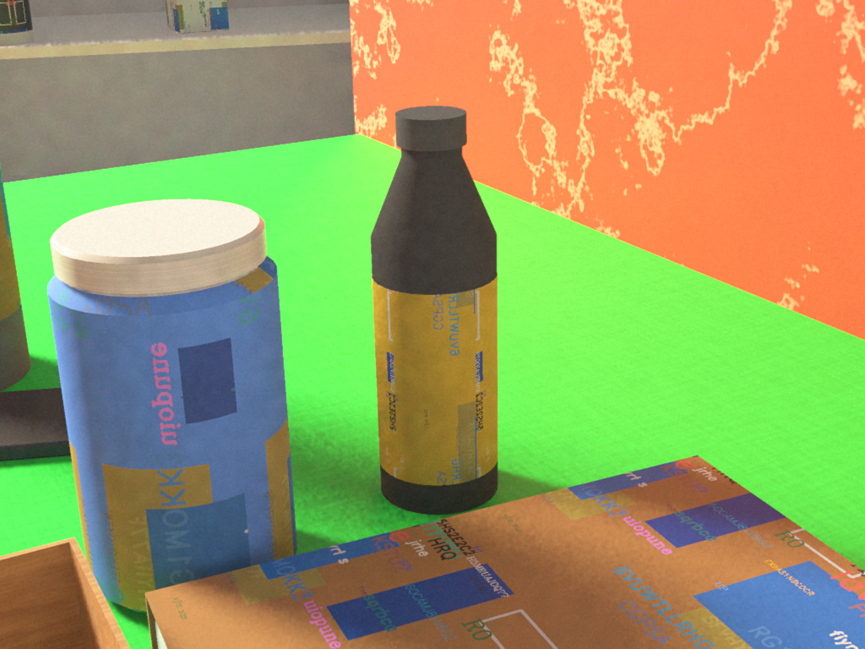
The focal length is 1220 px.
Is the bottle at (435, 323) nearer than 48 inches to the camera or not? True or false?
=> true
Is the jar at (173, 392) nearer than 10 inches to the camera or not? True or false?
=> false
Is the spot at (674, 597) nearer than 30 inches to the camera or not? True or false?
=> true
Is the spot at (263, 266) nearer than 9 inches to the camera or not? True or false?
=> false
Is the spot at (690, 521) nearer than 40 inches to the camera or not? True or false?
=> true
